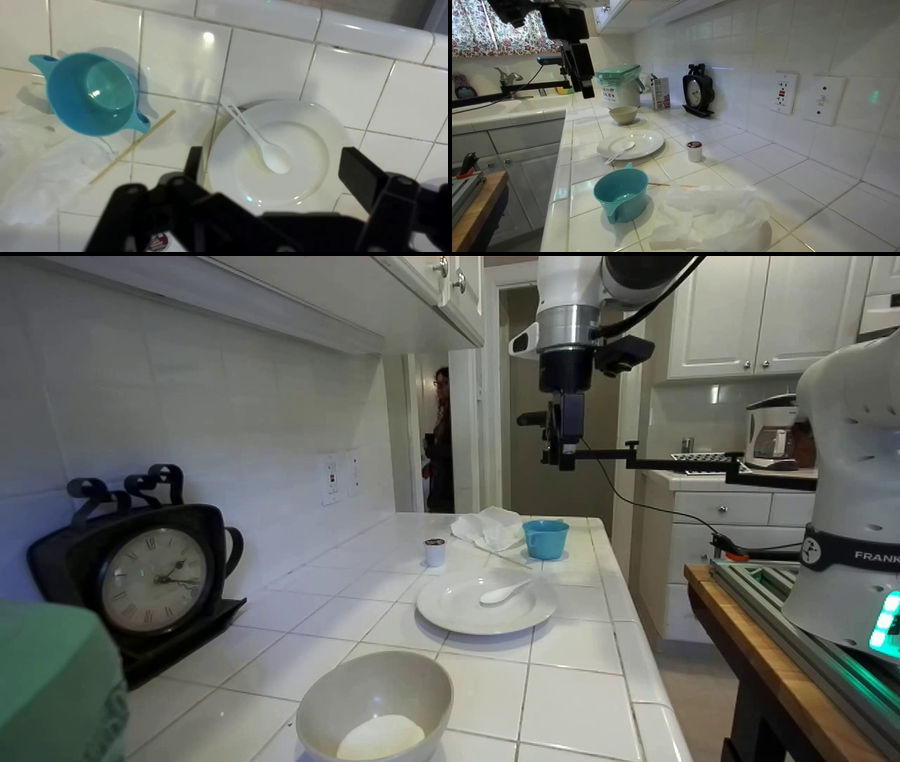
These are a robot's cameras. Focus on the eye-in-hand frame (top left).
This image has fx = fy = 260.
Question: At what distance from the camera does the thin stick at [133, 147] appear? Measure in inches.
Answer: 15.0 in or so.

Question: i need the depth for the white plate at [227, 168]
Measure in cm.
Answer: The camera is 38.1 cm from the white plate at [227, 168].

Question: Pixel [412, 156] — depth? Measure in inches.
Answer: Around 15.7 in.

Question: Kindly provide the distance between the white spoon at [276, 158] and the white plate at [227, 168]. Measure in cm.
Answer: The distance is about 7.4 cm.

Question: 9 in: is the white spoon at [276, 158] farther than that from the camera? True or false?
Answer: True.

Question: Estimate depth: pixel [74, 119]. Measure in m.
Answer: Roughly 0.315 m.

